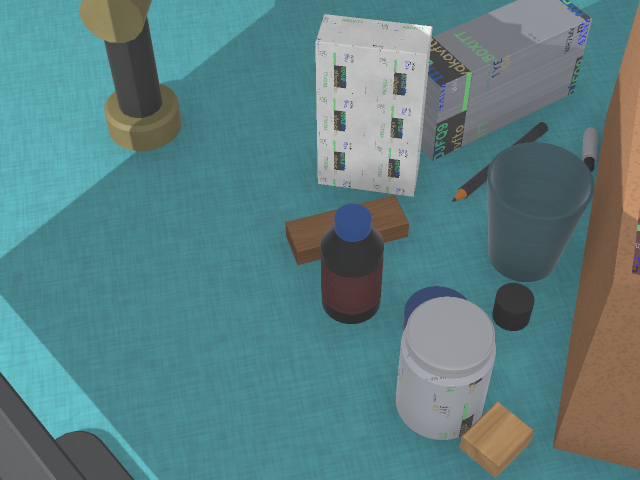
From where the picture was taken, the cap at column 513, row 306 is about 84.2 cm away.
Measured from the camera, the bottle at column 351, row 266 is 80.3 cm away.
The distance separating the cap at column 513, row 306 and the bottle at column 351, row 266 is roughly 15.0 cm.
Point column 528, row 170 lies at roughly 87.9 cm from the camera.
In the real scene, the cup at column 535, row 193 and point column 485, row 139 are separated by 13.1 cm, point to point.
